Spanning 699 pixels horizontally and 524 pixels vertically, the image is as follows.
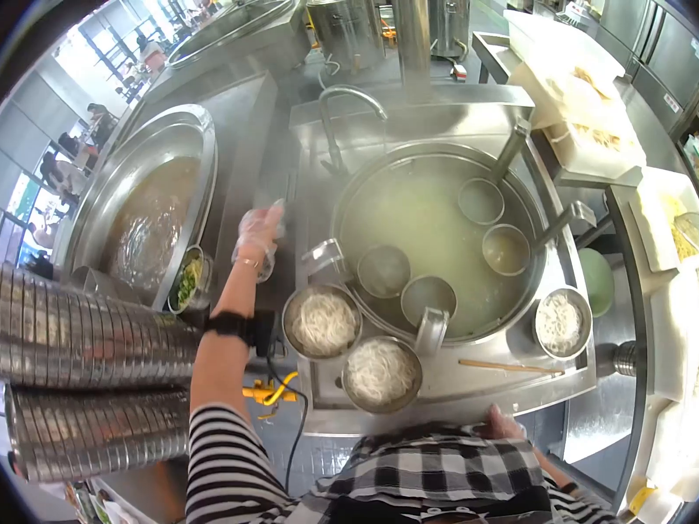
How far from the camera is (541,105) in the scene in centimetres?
53.2

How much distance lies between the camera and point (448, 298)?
592 millimetres

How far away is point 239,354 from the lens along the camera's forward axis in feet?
1.037

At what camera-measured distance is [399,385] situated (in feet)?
1.611

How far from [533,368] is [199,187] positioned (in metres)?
0.923

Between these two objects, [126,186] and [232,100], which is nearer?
[232,100]

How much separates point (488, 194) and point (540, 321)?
36.4cm

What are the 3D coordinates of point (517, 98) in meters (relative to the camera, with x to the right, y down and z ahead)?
(0.445, -0.443, 0.517)

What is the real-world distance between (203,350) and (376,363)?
12.95 inches

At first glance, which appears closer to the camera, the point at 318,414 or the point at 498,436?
the point at 498,436

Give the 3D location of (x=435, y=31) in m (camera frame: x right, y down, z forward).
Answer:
(0.704, -1.981, 1.569)

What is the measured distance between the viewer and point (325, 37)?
1.633m

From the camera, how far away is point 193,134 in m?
0.968

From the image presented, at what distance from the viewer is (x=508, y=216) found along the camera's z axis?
612mm

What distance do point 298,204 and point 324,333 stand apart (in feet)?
1.180

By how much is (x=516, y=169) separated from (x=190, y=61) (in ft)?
7.219

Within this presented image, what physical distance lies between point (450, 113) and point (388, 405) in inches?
30.05

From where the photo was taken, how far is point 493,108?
0.607 meters

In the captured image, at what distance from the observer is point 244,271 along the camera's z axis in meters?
0.390

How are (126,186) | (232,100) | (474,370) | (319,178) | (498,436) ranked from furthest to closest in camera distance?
(126,186) → (232,100) → (319,178) → (474,370) → (498,436)

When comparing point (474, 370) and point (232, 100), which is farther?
point (232, 100)

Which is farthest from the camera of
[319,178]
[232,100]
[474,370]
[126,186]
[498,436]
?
[126,186]

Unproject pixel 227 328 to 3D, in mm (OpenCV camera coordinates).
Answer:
(-166, 89, 331)
